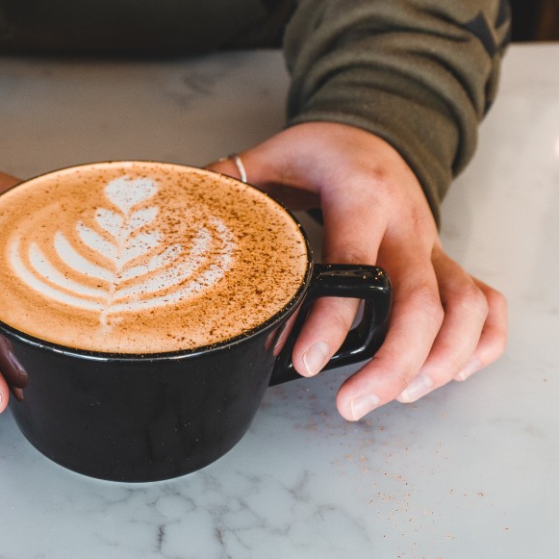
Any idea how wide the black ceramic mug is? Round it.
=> About 12 cm across.
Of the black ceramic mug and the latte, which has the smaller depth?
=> That would be the black ceramic mug.
